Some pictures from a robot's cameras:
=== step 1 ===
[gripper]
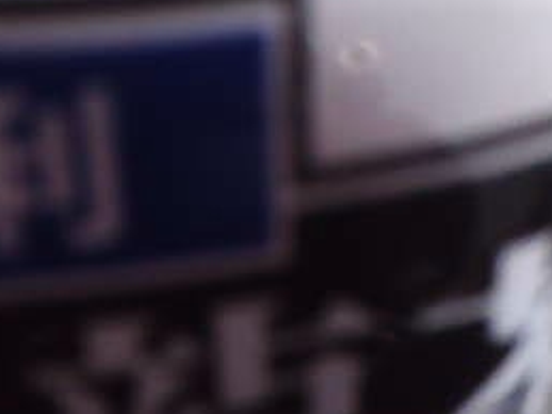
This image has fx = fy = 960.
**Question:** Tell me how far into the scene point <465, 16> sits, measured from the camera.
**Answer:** Roughly 4.7 inches from the viewpoint.

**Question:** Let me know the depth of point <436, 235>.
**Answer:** I'd say 3.8 inches.

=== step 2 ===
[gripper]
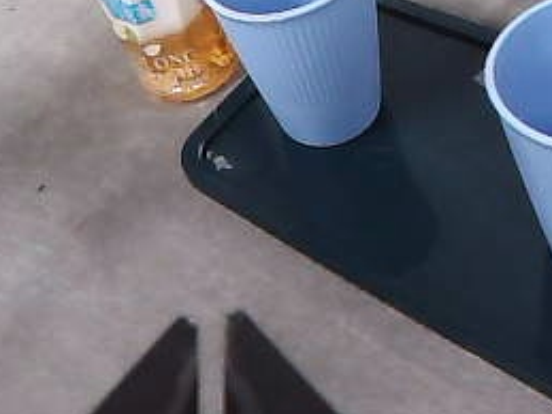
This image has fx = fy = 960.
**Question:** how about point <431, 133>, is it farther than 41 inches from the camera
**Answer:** No

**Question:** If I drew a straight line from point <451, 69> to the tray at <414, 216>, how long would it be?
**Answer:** roughly 3.7 inches

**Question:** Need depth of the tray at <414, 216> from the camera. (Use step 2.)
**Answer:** Estimated at 18.1 inches.

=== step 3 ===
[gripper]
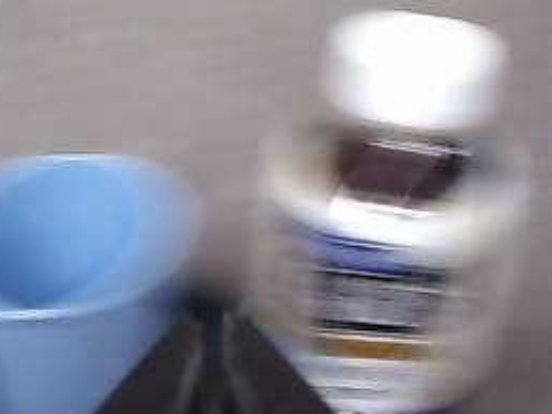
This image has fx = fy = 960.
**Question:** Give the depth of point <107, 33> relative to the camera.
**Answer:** It's 24.5 inches away.

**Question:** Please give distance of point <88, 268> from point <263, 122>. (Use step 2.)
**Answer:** Close to 4.8 inches.

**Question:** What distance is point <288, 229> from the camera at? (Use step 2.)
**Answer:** That's 18.6 inches.

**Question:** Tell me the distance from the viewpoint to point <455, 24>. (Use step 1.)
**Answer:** It's 4.5 inches away.

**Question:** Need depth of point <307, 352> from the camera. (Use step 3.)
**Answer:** 11.2 inches from the camera.

